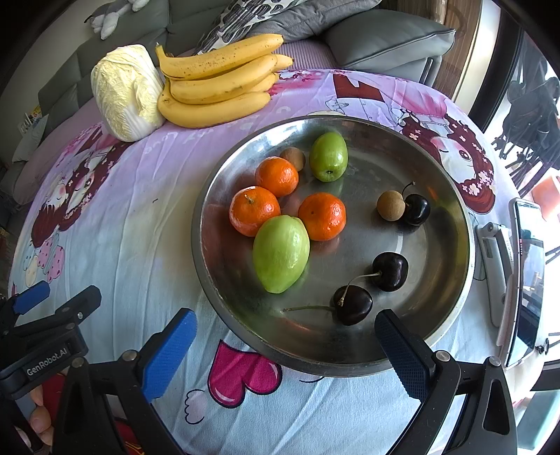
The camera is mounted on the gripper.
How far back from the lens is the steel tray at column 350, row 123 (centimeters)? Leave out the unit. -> 18.9
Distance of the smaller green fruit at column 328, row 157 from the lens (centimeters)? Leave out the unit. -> 17.0
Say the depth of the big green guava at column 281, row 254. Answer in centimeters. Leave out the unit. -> 13.4
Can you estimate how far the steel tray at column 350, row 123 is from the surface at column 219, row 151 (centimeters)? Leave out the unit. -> 14.7
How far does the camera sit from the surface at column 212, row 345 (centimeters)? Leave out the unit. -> 13.9
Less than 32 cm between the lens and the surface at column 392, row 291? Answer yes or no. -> yes
